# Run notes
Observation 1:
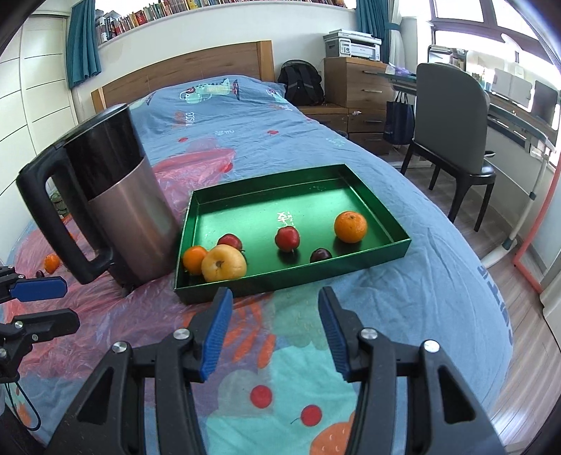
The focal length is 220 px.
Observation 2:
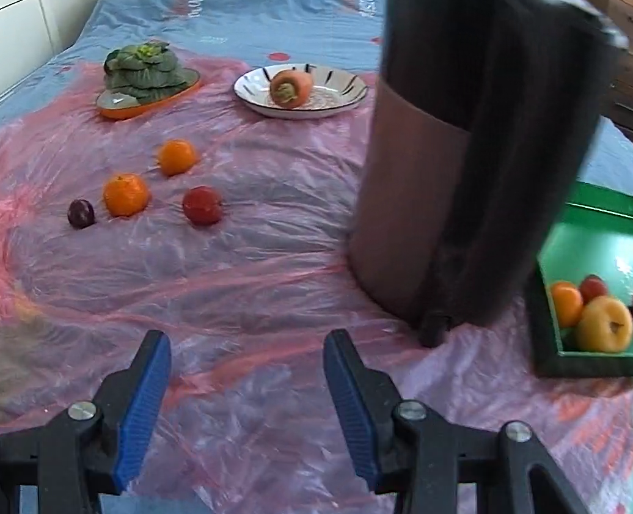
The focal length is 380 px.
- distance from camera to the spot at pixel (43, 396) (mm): 201
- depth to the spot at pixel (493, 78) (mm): 137
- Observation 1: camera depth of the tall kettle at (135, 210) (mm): 218
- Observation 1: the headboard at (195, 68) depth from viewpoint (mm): 1272
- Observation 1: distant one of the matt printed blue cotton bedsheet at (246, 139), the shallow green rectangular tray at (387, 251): matt printed blue cotton bedsheet
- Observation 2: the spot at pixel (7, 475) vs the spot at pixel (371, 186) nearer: spot at pixel (7, 475)
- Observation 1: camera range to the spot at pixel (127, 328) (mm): 200
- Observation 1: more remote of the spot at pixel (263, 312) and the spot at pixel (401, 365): spot at pixel (263, 312)
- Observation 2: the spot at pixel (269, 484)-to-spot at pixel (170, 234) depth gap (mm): 130
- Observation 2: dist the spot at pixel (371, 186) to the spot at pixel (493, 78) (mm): 129
